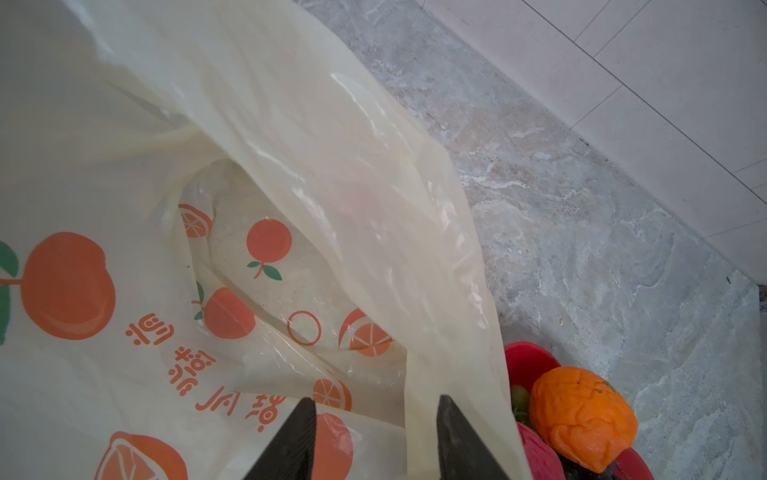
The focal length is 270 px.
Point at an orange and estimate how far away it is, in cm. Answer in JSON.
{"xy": [581, 415], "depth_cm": 21.6}
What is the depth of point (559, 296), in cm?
35.3
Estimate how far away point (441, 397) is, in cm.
9.0
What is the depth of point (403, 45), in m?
0.42
